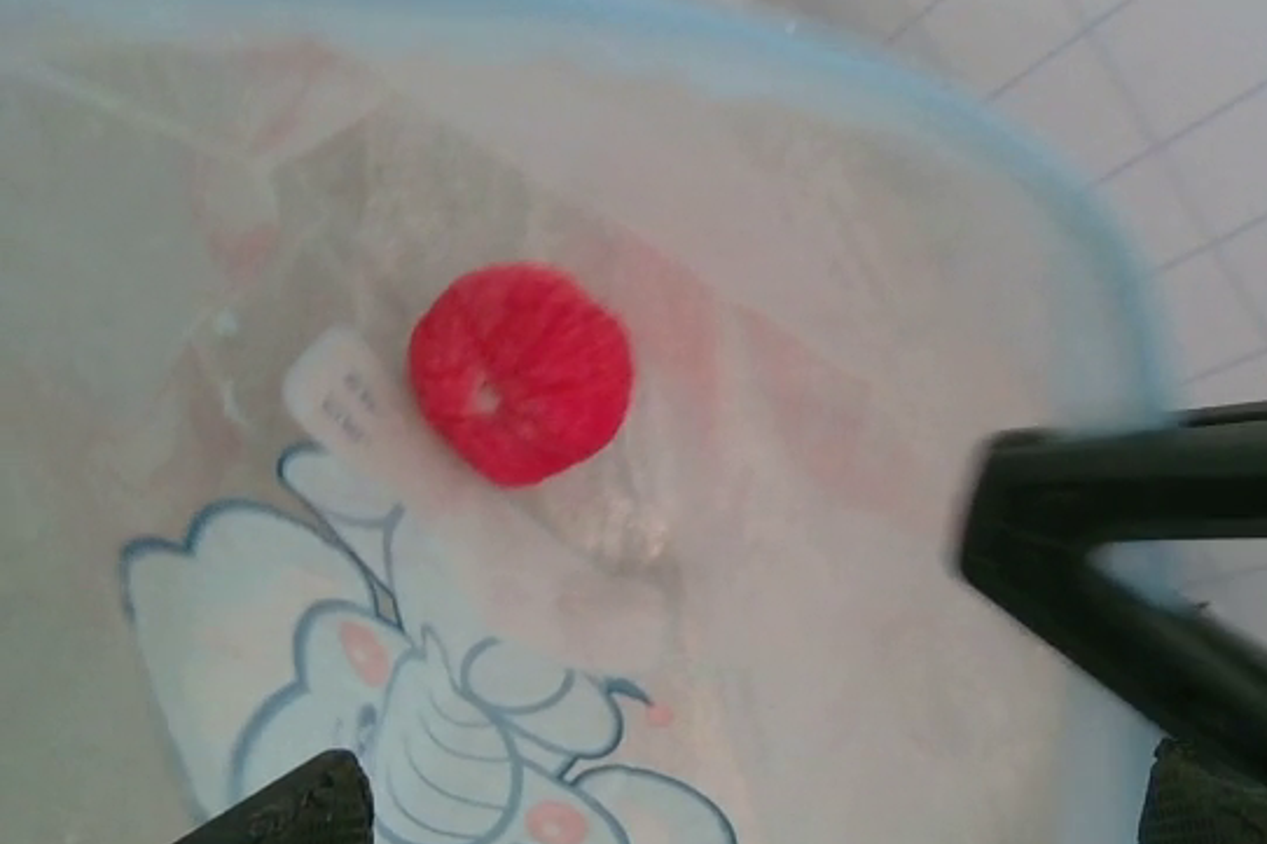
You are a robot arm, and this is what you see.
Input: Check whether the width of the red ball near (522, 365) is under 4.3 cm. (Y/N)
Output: N.
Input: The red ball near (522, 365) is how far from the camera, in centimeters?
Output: Approximately 30 cm.
